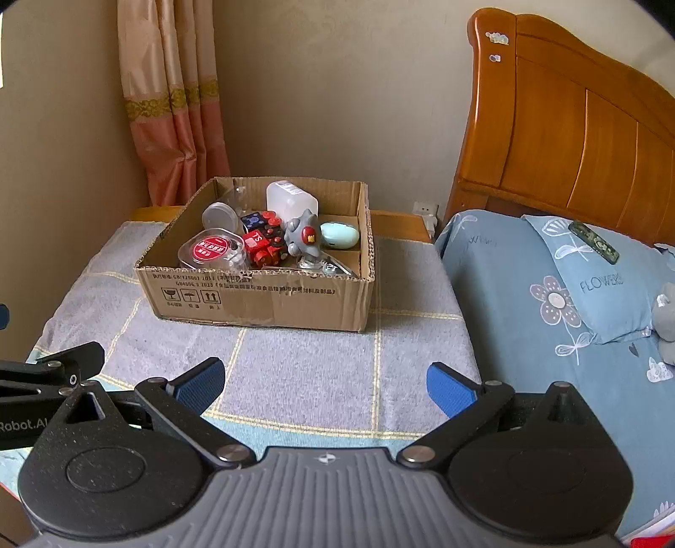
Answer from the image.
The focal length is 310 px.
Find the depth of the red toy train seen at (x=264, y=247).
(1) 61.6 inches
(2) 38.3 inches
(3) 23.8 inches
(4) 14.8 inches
4
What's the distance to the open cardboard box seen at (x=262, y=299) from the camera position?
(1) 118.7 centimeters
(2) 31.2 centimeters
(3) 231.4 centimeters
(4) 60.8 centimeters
2
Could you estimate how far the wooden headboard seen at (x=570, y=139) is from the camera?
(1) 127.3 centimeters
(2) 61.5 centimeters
2
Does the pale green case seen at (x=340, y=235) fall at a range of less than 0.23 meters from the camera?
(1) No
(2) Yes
1
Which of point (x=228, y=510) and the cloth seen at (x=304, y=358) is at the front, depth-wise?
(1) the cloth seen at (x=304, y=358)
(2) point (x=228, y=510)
2
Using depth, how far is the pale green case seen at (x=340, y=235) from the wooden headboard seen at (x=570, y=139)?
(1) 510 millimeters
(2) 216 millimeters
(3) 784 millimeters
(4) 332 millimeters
3
